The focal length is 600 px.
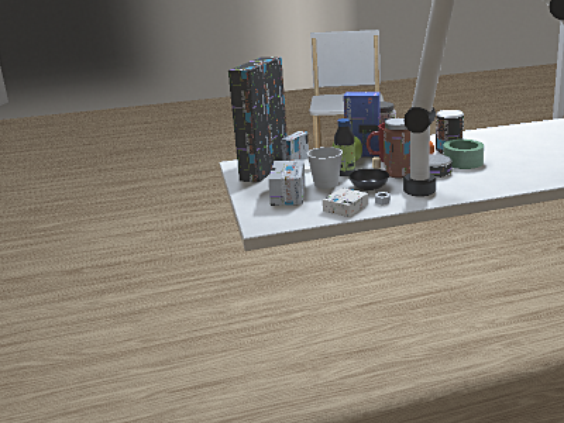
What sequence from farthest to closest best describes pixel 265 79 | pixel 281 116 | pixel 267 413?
pixel 267 413 > pixel 281 116 > pixel 265 79

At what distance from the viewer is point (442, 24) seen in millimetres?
1177

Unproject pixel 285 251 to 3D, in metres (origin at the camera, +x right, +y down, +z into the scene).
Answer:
(0.020, 0.184, 2.805)

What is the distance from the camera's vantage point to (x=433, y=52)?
1.206 metres

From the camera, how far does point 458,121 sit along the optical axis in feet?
5.070

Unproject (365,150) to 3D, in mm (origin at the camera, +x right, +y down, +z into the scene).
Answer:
(230, -168, 1610)

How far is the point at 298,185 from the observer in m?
1.329

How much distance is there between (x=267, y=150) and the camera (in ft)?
4.976

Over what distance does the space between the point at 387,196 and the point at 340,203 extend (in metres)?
0.117

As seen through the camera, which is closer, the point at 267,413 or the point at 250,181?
the point at 250,181

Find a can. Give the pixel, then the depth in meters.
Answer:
(449, 127), 1.550 meters

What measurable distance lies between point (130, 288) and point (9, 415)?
0.742m

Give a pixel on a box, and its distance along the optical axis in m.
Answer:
[286,182], 1.329 m

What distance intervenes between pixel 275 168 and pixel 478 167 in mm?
524

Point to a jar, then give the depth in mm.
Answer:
[396,148], 1417 mm

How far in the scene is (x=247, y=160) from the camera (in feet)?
4.862

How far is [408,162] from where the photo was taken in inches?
56.56

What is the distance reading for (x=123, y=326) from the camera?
92.95 inches

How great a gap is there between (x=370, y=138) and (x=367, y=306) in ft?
3.163
